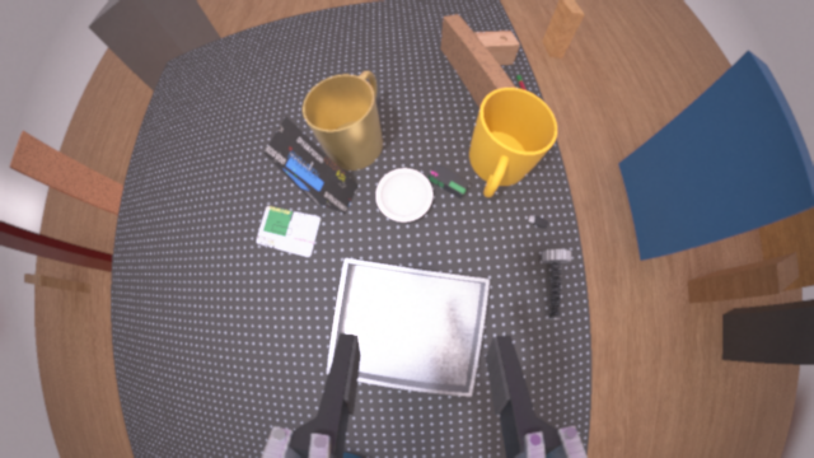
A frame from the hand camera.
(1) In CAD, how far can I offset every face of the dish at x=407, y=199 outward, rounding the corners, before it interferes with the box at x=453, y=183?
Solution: 0.006 meters.
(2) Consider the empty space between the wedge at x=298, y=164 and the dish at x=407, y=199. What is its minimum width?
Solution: 0.034 meters.
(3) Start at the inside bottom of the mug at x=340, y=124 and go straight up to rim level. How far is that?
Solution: 0.097 meters.
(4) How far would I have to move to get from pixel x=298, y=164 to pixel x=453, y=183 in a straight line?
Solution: 0.187 meters.
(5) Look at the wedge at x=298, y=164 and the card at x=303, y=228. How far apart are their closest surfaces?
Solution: 0.016 meters.
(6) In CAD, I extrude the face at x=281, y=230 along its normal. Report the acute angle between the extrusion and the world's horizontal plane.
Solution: 90 degrees.
